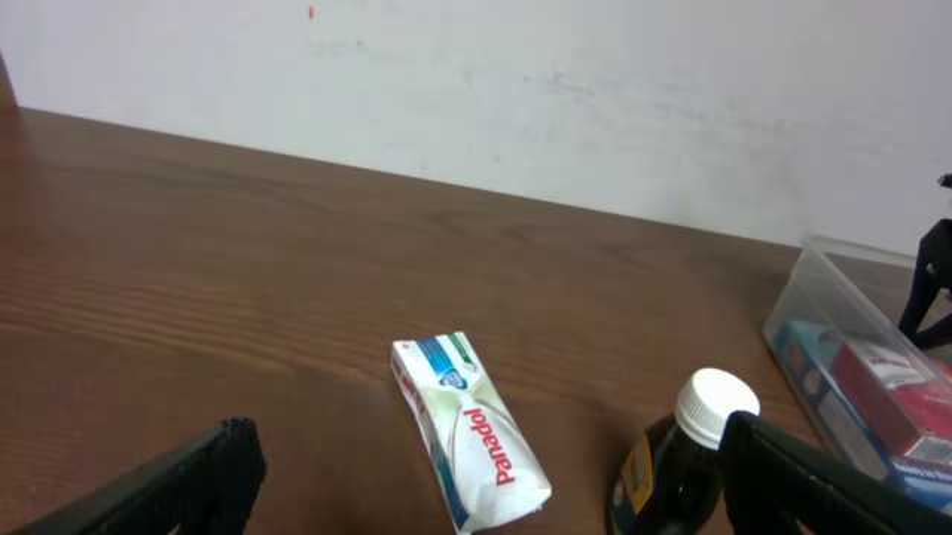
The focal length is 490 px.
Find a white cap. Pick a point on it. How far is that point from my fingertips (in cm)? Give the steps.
Where the fingertips would meet: pixel (476, 439), depth ≈ 9.5 cm
White cap: pixel (716, 394), depth ≈ 20.6 cm
Ahead = object depth − fingertip depth = 20.6 − 9.5 = 11.1 cm
Right of the fingertips ≈ 10.2 cm
Down from the fingertips ≈ 2.0 cm
Distance = √(ahead² + right² + down²) = √(11.1² + 10.2² + 2.0²) = 15.2 cm
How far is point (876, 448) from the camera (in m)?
0.311
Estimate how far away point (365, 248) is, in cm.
46.1
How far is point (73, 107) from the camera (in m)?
0.587
